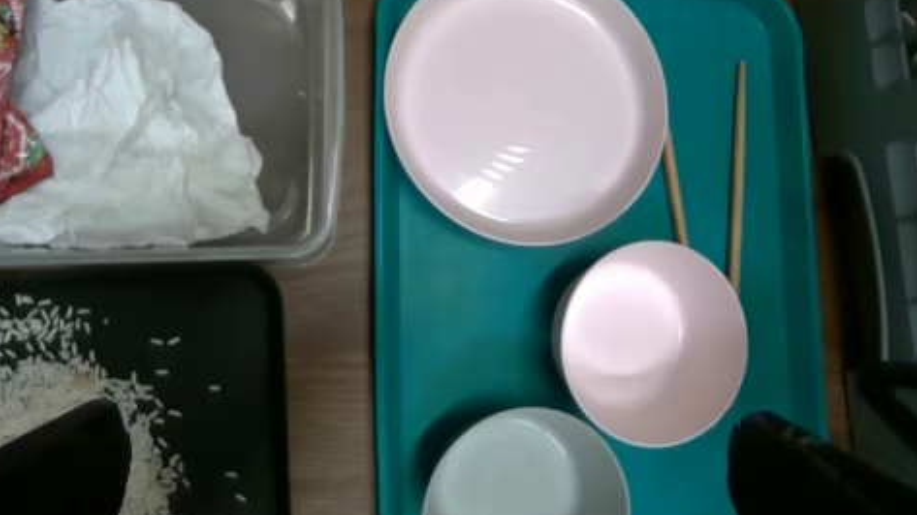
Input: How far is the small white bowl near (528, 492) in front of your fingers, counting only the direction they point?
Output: I'd say 20.3 centimeters.
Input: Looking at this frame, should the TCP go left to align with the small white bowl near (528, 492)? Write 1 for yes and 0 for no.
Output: 0
